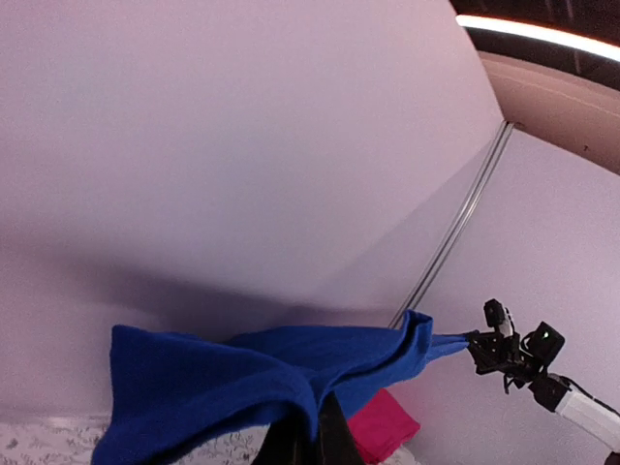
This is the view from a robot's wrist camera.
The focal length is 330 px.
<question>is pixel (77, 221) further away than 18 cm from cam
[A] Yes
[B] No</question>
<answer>A</answer>
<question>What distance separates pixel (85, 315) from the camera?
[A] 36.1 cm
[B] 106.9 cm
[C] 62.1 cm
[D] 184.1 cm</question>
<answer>A</answer>
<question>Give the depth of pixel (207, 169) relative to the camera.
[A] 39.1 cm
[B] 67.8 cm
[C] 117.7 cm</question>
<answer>A</answer>
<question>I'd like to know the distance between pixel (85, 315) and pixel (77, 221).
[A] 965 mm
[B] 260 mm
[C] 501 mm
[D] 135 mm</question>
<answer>D</answer>
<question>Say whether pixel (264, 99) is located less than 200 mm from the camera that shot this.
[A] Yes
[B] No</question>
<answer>B</answer>
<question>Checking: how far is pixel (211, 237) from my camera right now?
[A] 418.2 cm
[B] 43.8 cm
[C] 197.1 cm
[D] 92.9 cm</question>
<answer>B</answer>
